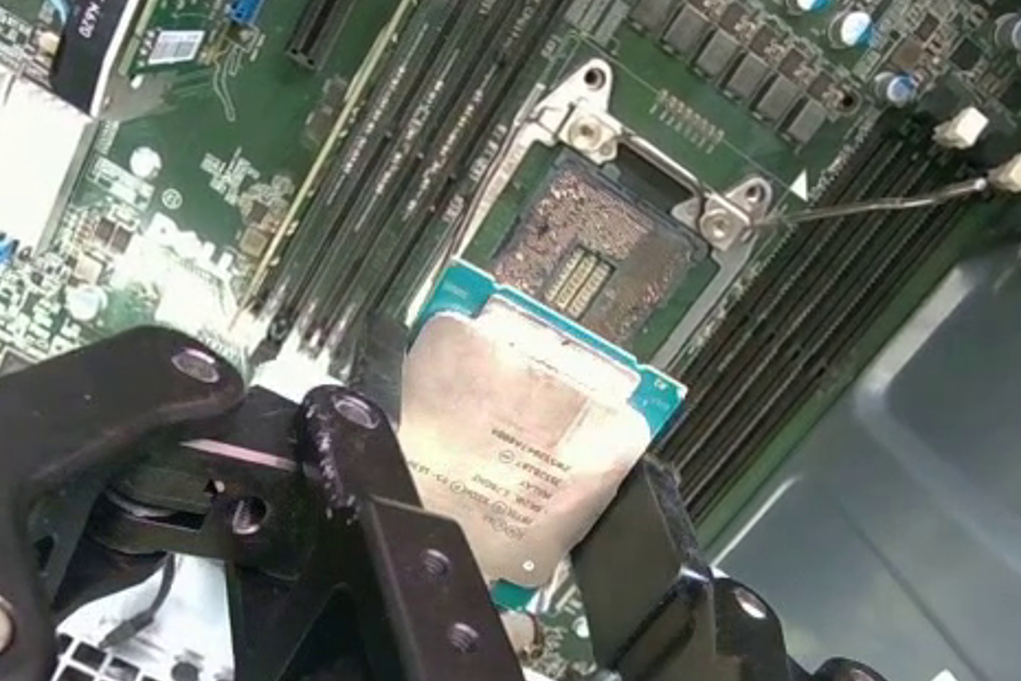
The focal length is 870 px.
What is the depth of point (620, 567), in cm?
14.2
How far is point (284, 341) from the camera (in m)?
0.257
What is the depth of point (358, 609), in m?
0.086
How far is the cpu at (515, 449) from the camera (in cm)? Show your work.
Actual span ≈ 3.9 cm
Opposite edges: (404, 386), (608, 503)
Span in the image = √((608 − 404)² + (503 − 386)²) = 235 px
Distance from the camera = focal length × actual span / span in the image = 870 × 3.9 / 235 = 14.4 cm
